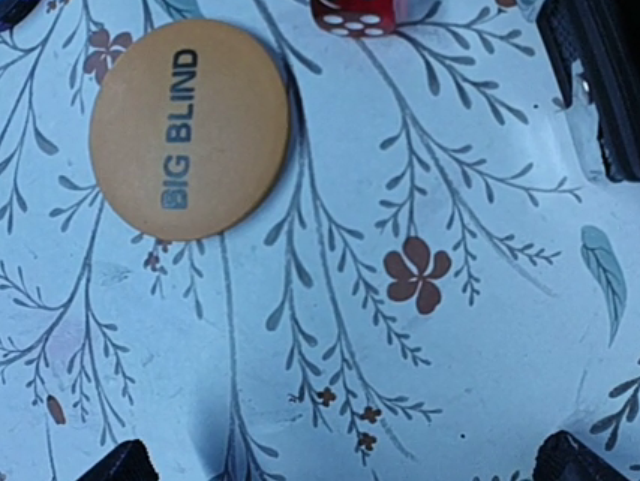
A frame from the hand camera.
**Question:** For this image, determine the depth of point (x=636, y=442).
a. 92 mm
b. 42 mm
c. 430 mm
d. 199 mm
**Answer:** a. 92 mm

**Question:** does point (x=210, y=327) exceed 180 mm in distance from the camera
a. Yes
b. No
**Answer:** b. No

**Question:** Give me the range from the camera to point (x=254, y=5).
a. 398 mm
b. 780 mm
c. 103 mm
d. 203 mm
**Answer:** c. 103 mm

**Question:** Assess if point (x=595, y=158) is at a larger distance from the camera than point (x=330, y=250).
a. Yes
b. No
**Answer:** b. No

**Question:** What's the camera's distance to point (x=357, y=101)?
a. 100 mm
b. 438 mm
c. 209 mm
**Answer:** a. 100 mm

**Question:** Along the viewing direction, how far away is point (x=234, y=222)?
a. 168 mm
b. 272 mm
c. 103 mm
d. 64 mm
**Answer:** c. 103 mm

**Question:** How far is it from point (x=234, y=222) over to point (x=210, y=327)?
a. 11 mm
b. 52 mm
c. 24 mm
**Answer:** c. 24 mm

